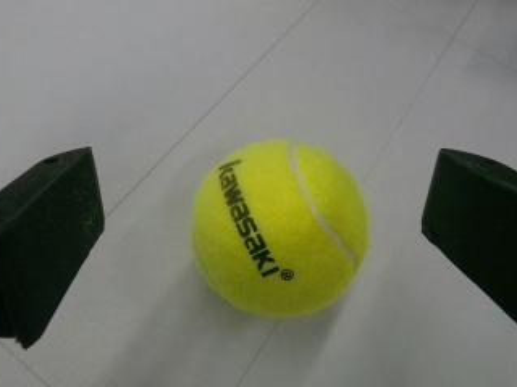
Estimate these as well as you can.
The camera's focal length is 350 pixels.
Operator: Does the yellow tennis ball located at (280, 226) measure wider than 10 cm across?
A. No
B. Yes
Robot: A.
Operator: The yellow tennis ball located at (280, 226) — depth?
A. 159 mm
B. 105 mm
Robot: B.
